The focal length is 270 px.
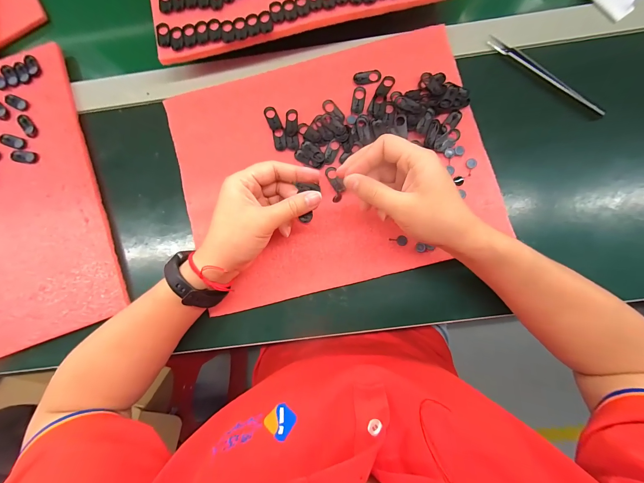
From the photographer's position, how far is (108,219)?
32.3 cm

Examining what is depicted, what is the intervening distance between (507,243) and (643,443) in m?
0.153

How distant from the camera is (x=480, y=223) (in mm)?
222

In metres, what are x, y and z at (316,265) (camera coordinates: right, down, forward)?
(-0.005, 0.026, 0.301)

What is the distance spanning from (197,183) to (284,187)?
0.115 metres

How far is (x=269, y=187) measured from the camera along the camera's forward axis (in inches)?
10.76

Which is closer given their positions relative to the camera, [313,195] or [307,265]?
[313,195]

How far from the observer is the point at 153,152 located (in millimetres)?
330

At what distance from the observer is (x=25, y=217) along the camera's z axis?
0.318 m

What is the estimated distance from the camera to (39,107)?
0.330m

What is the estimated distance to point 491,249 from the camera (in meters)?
0.224

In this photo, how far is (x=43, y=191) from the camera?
0.319 metres

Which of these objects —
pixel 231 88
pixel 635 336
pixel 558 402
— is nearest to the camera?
pixel 635 336

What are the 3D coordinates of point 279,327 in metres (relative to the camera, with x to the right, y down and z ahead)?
(-0.047, 0.094, 0.301)

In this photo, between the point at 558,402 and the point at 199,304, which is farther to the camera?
the point at 558,402

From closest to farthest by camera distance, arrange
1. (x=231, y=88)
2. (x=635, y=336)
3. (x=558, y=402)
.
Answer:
(x=635, y=336)
(x=231, y=88)
(x=558, y=402)

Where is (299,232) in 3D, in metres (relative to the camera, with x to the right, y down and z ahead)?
(-0.025, -0.011, 0.307)

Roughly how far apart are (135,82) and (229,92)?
0.117 meters

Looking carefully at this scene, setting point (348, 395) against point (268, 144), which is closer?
point (348, 395)

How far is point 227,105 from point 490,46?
1.044ft

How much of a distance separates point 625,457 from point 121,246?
48.6 cm

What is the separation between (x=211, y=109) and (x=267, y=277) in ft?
0.689

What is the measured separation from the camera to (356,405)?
0.774 feet
